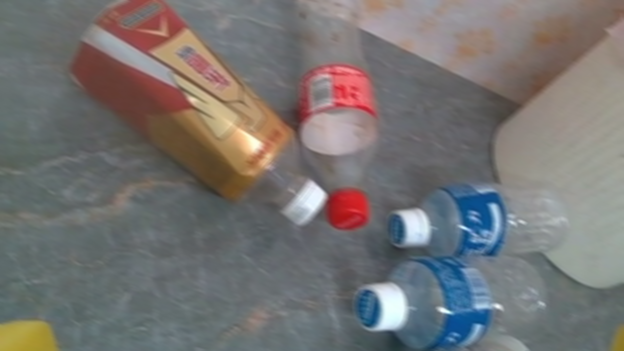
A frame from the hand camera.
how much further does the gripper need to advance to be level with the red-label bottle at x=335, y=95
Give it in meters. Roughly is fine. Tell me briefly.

0.33 m more.

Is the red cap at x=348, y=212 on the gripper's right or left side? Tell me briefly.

right

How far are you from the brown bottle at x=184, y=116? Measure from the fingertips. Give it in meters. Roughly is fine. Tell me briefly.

About 0.26 m straight-line.

